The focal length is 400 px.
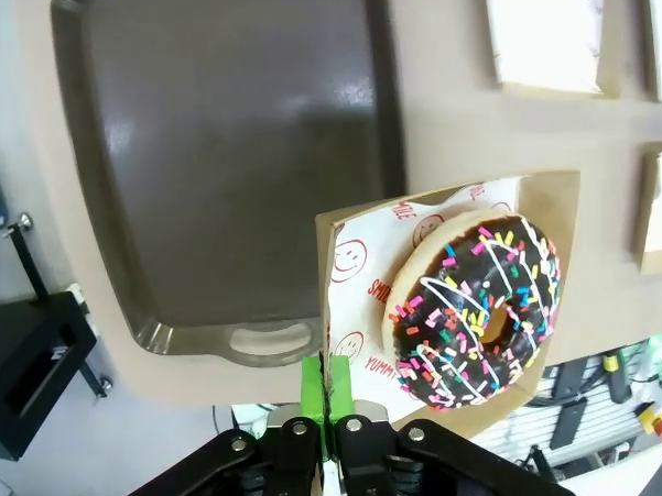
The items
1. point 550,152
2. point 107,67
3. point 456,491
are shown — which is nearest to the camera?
point 456,491

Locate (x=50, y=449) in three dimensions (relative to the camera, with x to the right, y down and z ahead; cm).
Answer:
(-191.2, 135.3, 196.7)

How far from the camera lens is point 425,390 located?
5.93 inches

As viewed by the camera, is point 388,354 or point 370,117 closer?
point 388,354

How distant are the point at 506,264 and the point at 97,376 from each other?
205.0cm

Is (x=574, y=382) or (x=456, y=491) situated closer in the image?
(x=456, y=491)

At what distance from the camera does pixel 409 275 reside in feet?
0.44

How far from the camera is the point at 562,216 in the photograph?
155mm

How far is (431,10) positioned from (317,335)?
31.6 cm

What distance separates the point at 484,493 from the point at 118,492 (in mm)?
3038

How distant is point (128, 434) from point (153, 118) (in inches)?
84.51

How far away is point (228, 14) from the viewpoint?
278mm

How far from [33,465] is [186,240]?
126.63 inches

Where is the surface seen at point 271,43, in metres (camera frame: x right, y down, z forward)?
(-0.048, -0.165, 0.289)

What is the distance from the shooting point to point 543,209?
0.16 m

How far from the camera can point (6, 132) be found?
1073 millimetres

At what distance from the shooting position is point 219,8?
0.28 metres

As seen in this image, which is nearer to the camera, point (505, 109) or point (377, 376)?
point (377, 376)

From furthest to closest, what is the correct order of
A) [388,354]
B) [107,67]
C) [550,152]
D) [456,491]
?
[550,152]
[107,67]
[388,354]
[456,491]

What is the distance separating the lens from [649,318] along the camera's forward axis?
1.360 ft

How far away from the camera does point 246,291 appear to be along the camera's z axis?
380 mm

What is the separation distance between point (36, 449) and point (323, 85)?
10.109 ft

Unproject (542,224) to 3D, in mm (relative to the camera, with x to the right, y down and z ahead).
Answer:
(94, -11, 160)
